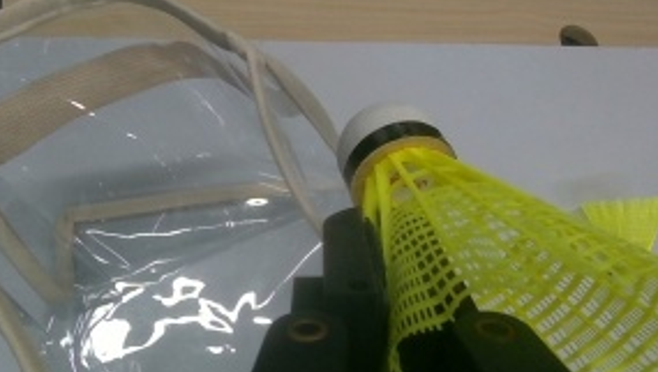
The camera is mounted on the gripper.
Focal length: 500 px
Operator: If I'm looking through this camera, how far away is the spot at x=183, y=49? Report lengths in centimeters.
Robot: The depth is 25.8 cm.
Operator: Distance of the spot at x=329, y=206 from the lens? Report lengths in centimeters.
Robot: Depth: 36.7 cm.
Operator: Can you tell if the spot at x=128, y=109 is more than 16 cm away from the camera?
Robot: Yep.
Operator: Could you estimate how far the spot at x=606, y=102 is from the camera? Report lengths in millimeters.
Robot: 495 mm from the camera.
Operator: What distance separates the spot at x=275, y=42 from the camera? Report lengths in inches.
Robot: It's roughly 16.5 in from the lens.
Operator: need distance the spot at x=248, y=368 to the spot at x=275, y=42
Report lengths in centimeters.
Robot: That's roughly 25.7 cm.
